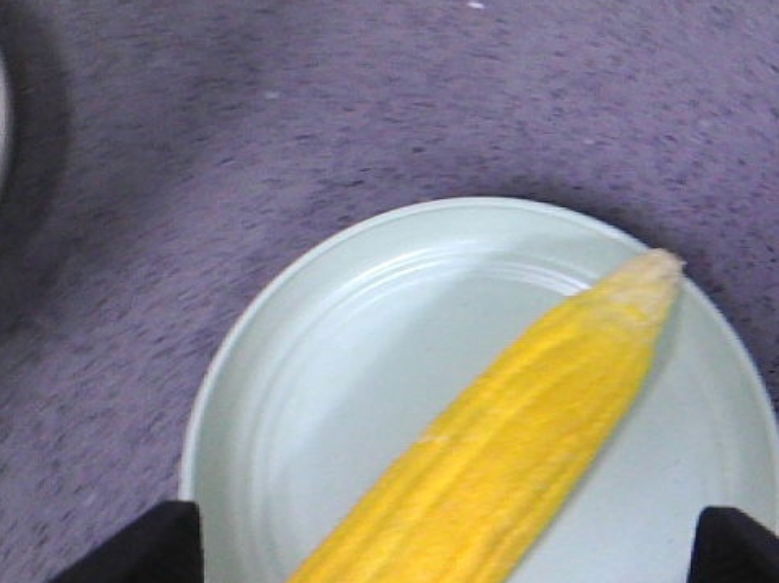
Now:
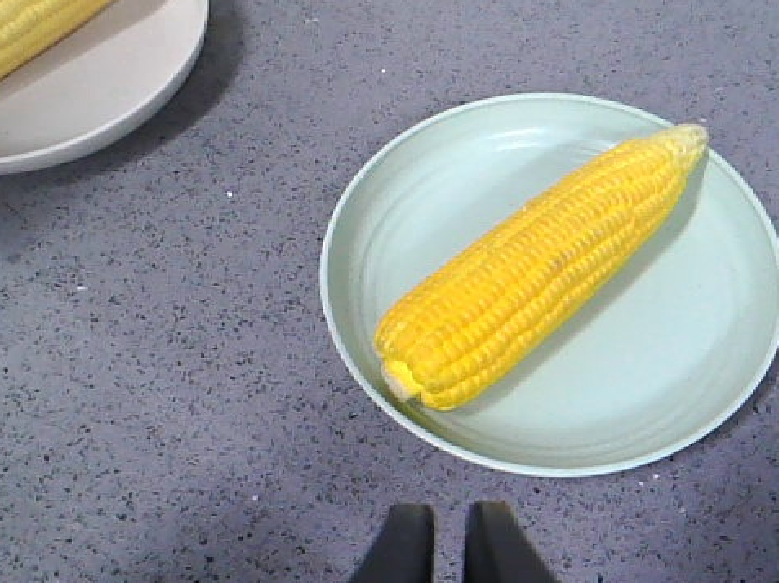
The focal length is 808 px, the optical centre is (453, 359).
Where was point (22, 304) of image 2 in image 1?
out of view
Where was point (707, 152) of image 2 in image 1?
[683, 289]
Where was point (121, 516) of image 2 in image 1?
out of view
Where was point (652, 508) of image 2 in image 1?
out of view
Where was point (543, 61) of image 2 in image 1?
[463, 101]
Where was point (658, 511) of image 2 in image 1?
out of view
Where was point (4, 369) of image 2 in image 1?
out of view
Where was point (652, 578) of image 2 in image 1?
out of view
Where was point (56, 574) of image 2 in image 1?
out of view
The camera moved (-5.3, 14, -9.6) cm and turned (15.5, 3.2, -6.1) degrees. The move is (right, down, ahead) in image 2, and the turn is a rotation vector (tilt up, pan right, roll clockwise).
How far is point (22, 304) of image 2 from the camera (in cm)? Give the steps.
In image 1: out of view, so can't triangulate
Depth by eye ≈ 34.8 cm
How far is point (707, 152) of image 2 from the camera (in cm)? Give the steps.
In image 1: (683, 289)
Lens distortion: small
Without the rotation = (683, 289) rotated by (-15.5, -3.2, 6.1) degrees = (633, 531)
Parallax in y = 531 - 152 = 379 px
Pixels from centre = 531 - 359 = 172 px
Depth = (focal length * move down - pixels from centre * move ahead) / parallax = (808 * 14 - 172 * (-9.6)) / 379 = (11312 - (-1651.2)) / 379 = 12963.2 / 379 = 34.2 cm
